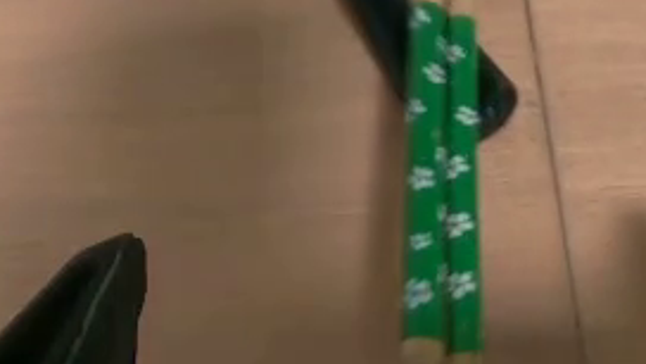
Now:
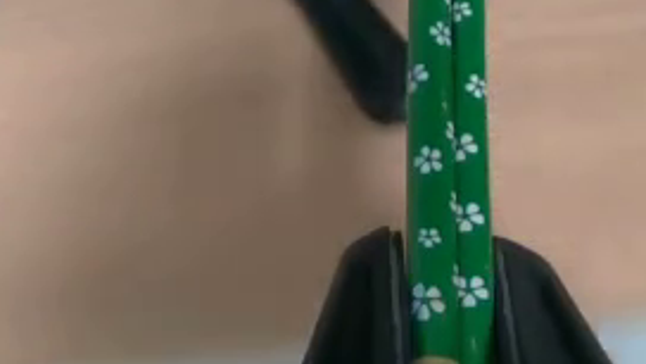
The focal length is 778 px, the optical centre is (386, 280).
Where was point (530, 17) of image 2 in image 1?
[622, 19]
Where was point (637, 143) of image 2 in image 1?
out of view
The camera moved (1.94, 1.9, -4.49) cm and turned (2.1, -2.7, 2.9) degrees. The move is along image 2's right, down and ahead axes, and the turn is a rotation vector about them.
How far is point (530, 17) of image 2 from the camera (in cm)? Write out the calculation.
In image 1: (622, 19)
Lens distortion: small
Without the rotation = (622, 19) rotated by (-2.1, 2.7, -2.9) degrees = (647, 34)
Shift in x = 647 - 530 = 117 px
Pixels from centre = 647 - 386 = 261 px
Depth = (focal length × move right - pixels from centre × move ahead) / shift = (778 × 1.94 - 261 × (-4.49)) / 117 = (1509.32 - (-1171.89)) / 117 = 2681.21 / 117 = 22.9 cm
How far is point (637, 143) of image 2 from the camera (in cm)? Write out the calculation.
In image 1: out of view, so can't triangulate
Depth by eye ≈ 21.0 cm
